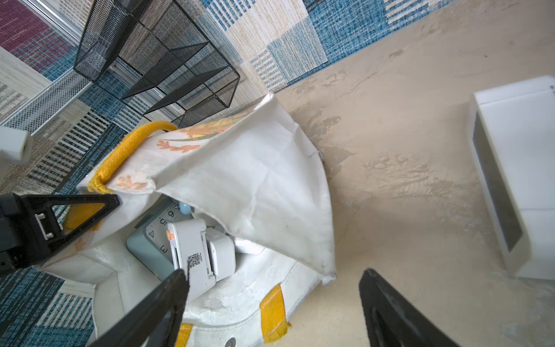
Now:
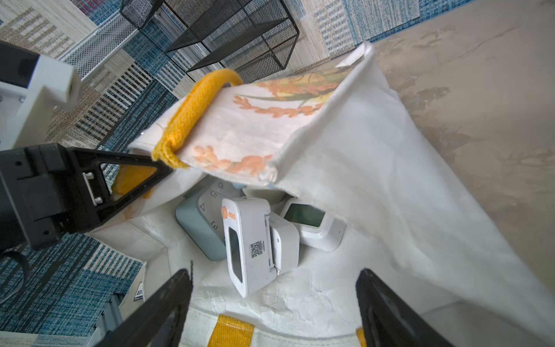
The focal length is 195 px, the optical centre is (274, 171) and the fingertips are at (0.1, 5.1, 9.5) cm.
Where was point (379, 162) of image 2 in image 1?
[254, 175]
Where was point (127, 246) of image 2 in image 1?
[77, 274]
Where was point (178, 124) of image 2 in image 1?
[107, 164]
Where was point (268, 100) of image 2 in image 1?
[184, 141]
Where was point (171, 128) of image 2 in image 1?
[101, 167]
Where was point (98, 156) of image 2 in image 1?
[49, 200]
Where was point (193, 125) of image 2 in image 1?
[120, 163]
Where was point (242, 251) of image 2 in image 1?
[181, 263]
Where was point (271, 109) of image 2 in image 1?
[183, 147]
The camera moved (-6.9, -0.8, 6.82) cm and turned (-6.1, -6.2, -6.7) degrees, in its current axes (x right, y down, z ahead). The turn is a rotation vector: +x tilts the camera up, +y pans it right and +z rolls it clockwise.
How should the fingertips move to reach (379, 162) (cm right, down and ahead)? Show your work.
In image 1: (254, 175)
Lens distortion: small
With the camera's turn undone = (254, 175) rotated by (6.1, 6.2, 6.7) degrees = (276, 153)
Parallax in x = 276 - 379 = -103 px
Pixels from centre = 276 - 274 = 2 px
Depth = (focal length · move right - pixels from centre · move ahead) / parallax = (195 · (-6.9) - 2 · 6.82) / (-103) = (-1345.5 - 13.64) / (-103) = -1359.14 / (-103) = 13.2 cm
Right of the camera = (x - centre x) · depth / focal length = (379 - 274) · 13.2 / 195 = 7.1 cm
Down from the camera = (y - centre y) · depth / focal length = (162 - 171) · 13.2 / 195 = -0.6 cm
Offset = (right, down, depth) - fingertips = (7.1, -0.6, 13.2) - (0.1, 5.1, 9.5) = (7.0, -5.7, 3.7) cm
Between the fingers? no
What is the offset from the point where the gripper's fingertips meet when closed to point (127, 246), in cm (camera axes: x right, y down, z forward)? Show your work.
In image 1: (77, 274)
Lens distortion: small, but non-square pixels can throw off triangulation
Estimated depth ≈ 20.1 cm
Right of the camera ≈ -15.2 cm
Down from the camera ≈ 7.2 cm
Offset = (right, down, depth) - fingertips = (-15.2, 7.2, 20.1) - (0.1, 5.1, 9.5) = (-15.3, 2.1, 10.6) cm
Between the fingers? no
